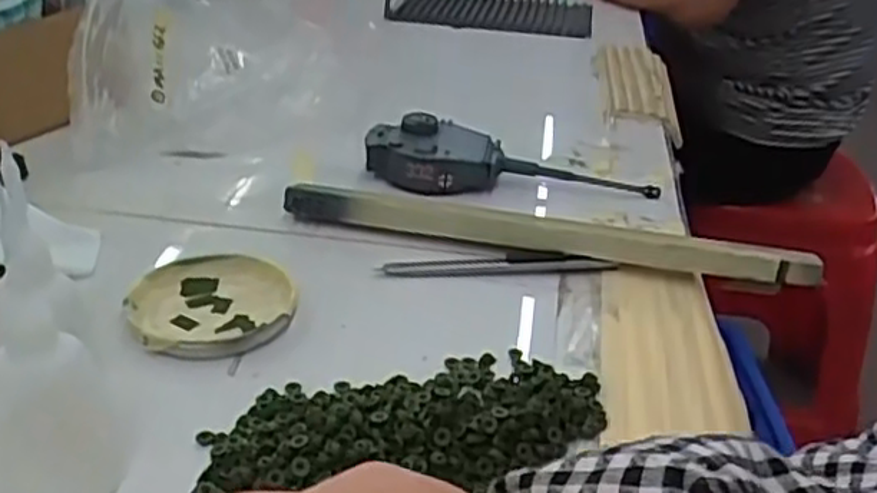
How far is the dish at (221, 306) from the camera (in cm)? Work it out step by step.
Edges: (125, 315), (297, 294)
Physical span ≈ 8.5 cm
Span in the image = √((297 − 125)² + (315 − 294)²) = 173 px
Focal length ≈ 900 px
Distance from the camera = focal length × physical span / span in the image = 900 × 8.5 / 173 = 44.2 cm
